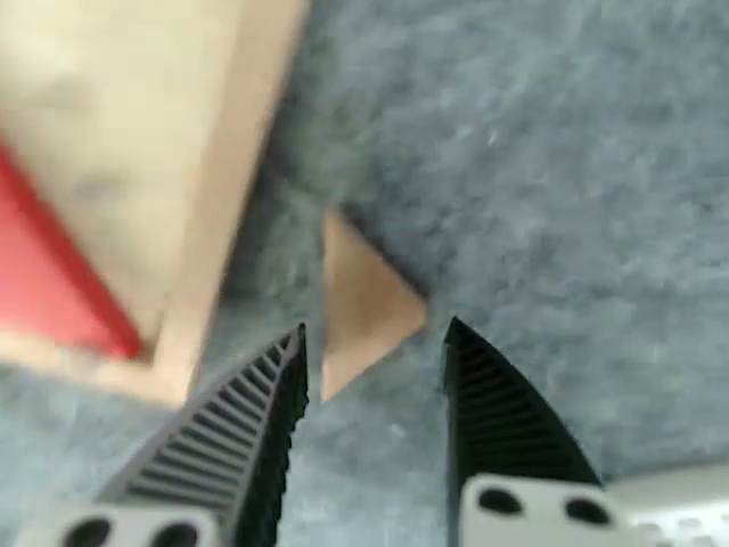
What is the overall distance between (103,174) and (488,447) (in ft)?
0.33

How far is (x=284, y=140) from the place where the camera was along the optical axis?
113mm

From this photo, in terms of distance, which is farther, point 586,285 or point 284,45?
point 586,285

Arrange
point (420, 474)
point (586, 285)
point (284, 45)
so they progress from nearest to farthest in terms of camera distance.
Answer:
point (284, 45) → point (586, 285) → point (420, 474)

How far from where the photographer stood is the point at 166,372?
12.5cm

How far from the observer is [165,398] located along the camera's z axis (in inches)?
5.01

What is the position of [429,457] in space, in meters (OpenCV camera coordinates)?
(0.019, 0.050, 0.142)

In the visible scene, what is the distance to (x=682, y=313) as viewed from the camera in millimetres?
123

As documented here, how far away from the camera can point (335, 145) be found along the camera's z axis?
0.11 m

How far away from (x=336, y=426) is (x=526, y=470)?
6.7cm

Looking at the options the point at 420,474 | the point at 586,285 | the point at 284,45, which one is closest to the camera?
the point at 284,45

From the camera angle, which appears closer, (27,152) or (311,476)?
(27,152)

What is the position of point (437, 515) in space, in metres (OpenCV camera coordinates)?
(0.022, 0.070, 0.149)

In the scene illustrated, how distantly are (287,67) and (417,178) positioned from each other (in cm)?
3.6

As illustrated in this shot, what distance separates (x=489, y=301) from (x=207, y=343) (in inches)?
2.81

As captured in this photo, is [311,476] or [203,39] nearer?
[203,39]

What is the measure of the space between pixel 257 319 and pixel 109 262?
0.04m

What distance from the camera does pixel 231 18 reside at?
103 millimetres

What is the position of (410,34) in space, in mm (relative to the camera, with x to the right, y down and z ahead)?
(10, -48, 104)

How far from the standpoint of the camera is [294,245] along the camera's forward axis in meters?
0.12

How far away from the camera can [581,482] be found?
0.08 meters

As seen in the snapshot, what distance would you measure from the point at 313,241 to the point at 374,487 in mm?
74

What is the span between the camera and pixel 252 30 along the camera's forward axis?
10.1cm
